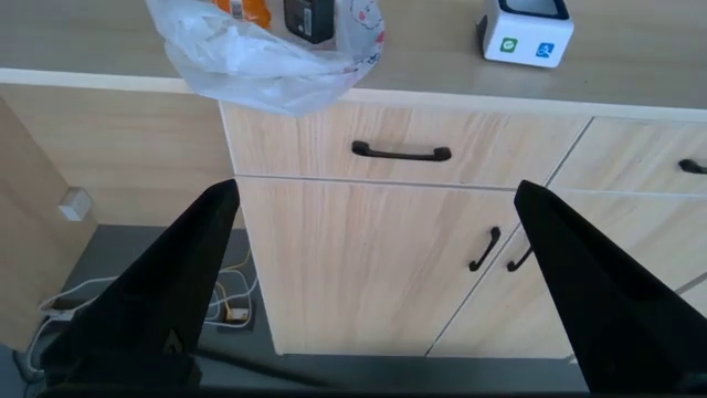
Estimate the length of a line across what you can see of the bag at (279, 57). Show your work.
Real size: about 21.4 cm
Edges: (169, 57), (379, 57)
Size in the image = 379 - 169 = 210 px
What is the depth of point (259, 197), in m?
0.532
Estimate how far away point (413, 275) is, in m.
0.707
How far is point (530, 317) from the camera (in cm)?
87.2
